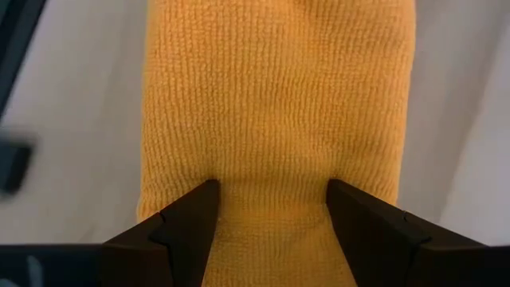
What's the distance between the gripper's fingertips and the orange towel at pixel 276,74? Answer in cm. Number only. 4.7
